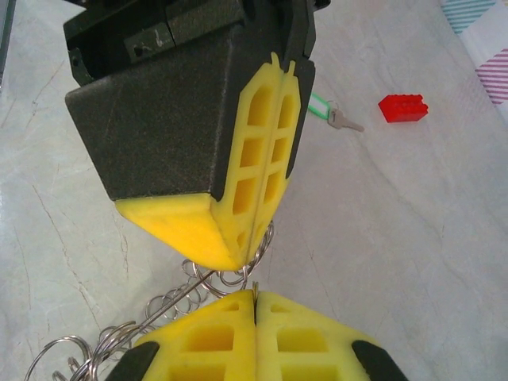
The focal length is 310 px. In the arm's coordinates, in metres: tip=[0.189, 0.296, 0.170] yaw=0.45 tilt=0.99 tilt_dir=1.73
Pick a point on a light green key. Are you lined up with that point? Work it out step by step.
Light green key: at (333, 115)
Where the gripper would land if lowered vertically: (167, 332)
Error right in the image ≈ 0.170 m
Error up in the image ≈ 0.243 m
Image right, in the arm's axes = (cos(yaw), sin(yaw)) = (cos(0.45), sin(0.45)) = (0.900, 0.435)
Image up, in the arm's axes = (-sin(yaw), cos(yaw)) = (-0.435, 0.900)
Move = error right × image right + error up × image up = 0.170 × (0.900, 0.435) + 0.243 × (-0.435, 0.900) = (0.047, 0.293) m
New position = tip + move = (0.189, 0.296) + (0.047, 0.293) = (0.236, 0.589) m
Distance to move = √(0.047² + 0.293²) = 0.297 m
Lined up (within 0.02 m)? 0.297 ≥ 0.02, so no
